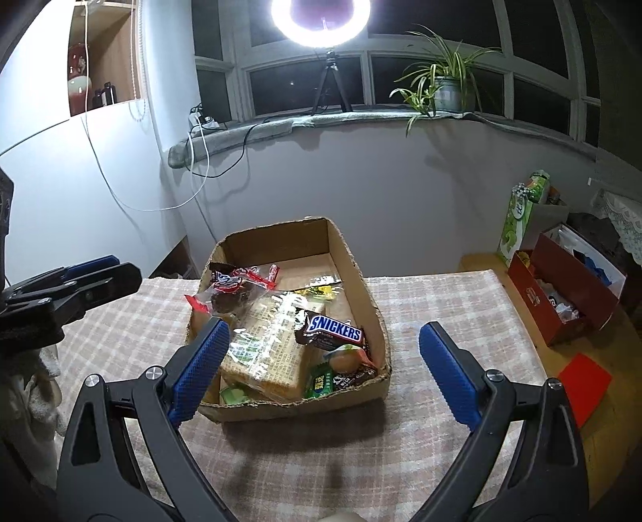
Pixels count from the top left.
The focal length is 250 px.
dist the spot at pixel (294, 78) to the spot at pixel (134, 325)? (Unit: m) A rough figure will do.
1.36 metres

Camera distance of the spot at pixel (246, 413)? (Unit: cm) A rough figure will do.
15 centimetres

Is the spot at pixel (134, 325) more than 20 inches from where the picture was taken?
no

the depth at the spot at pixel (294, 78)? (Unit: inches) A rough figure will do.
43 inches

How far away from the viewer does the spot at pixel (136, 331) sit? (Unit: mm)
272 millimetres

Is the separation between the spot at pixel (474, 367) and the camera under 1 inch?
no

